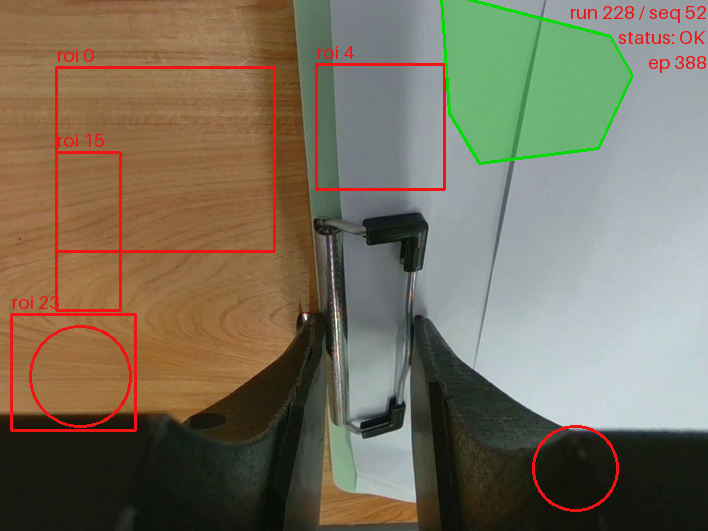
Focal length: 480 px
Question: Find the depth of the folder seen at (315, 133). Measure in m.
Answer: Approximately 0.11 meters.

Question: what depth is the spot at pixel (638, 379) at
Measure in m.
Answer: That's 0.18 meters.

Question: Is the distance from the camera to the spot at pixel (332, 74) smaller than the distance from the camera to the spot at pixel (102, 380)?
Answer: yes

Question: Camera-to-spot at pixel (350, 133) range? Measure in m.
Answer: Roughly 0.11 meters from the viewpoint.

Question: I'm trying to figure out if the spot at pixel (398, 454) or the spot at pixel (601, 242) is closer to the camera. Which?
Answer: It looks like the spot at pixel (601, 242) is nearer.

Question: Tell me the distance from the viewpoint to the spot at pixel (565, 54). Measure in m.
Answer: 0.10 meters, roughly.

